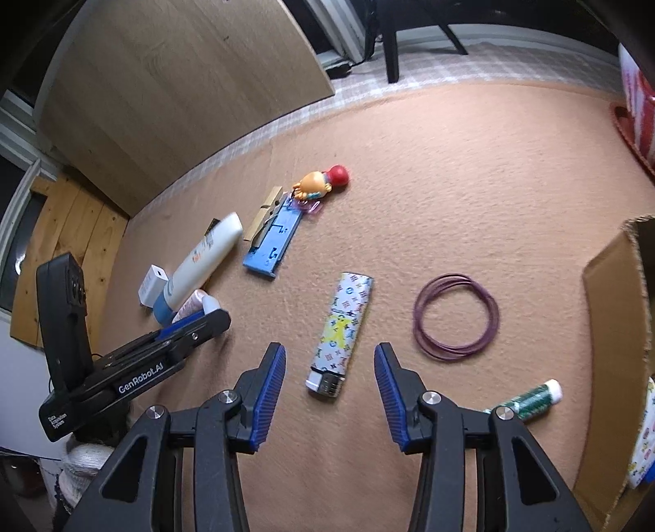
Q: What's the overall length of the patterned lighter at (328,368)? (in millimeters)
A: Roughly 82 millimeters at its longest.
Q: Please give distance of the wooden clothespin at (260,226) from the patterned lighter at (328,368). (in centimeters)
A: Looks like 13.2 centimeters.
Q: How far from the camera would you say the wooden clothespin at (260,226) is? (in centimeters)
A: That's 21.1 centimeters.
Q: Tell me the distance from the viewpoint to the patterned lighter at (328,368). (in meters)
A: The camera is 0.153 meters from the patterned lighter at (328,368).
